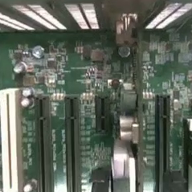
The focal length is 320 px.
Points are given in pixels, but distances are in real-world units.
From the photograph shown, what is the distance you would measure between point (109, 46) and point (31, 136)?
81 millimetres

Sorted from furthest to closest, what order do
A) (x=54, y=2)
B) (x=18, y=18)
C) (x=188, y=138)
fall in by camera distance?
(x=188, y=138)
(x=18, y=18)
(x=54, y=2)

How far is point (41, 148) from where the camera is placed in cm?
21.9

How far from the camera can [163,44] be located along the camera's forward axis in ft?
0.695

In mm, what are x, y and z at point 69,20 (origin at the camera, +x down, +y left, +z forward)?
(-39, 14, 165)

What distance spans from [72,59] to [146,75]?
0.168ft

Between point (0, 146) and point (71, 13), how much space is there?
0.398 ft

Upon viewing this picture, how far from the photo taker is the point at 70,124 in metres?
0.217

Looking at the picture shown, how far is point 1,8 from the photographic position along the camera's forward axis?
127mm

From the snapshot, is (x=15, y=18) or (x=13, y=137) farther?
(x=13, y=137)

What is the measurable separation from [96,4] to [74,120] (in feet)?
0.361

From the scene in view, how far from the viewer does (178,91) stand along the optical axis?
214mm

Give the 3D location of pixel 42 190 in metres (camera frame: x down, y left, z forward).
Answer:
(0.064, 0.036, 0.222)

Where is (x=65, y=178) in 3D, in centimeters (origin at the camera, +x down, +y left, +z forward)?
(5.6, 2.1, 22.2)

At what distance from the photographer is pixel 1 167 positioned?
0.223 metres

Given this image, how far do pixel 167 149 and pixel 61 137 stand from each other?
73mm

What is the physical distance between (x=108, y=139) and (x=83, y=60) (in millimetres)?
57

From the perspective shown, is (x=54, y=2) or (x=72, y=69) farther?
(x=72, y=69)

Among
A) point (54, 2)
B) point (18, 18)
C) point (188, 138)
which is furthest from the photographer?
point (188, 138)

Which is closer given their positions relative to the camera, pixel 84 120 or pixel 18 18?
pixel 18 18

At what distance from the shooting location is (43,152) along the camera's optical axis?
0.220m

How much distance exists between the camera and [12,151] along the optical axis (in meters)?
0.212

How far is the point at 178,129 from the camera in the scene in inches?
8.53
